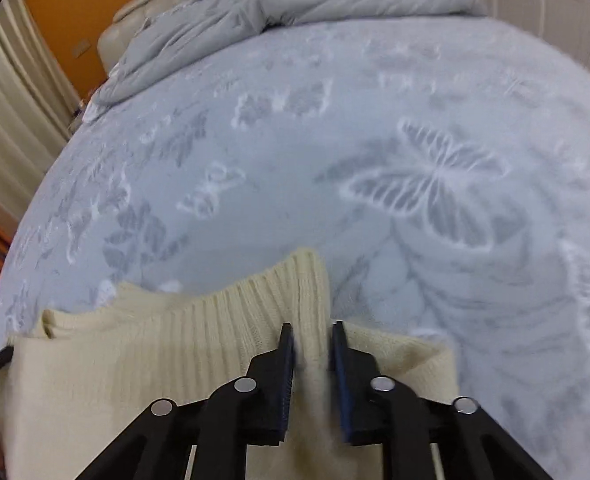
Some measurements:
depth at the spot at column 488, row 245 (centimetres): 14
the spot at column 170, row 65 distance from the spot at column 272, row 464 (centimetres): 91
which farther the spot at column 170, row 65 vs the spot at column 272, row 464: spot at column 170, row 65
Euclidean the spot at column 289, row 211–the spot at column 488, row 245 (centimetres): 13
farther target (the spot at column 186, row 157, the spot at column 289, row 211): spot at column 186, row 157
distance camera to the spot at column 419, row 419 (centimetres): 6
